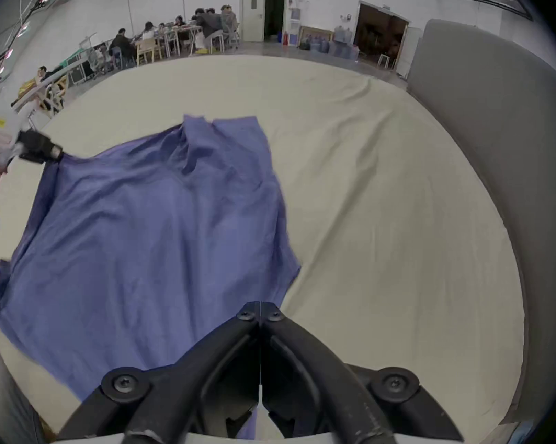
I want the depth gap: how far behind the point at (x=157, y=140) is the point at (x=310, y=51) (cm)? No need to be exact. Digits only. 378
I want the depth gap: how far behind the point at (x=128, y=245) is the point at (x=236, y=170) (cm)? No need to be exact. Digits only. 8
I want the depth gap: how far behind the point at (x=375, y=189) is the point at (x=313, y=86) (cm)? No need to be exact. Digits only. 24
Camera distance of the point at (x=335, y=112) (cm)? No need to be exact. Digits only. 41
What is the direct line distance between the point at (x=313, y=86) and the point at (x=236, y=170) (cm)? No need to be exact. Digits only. 46
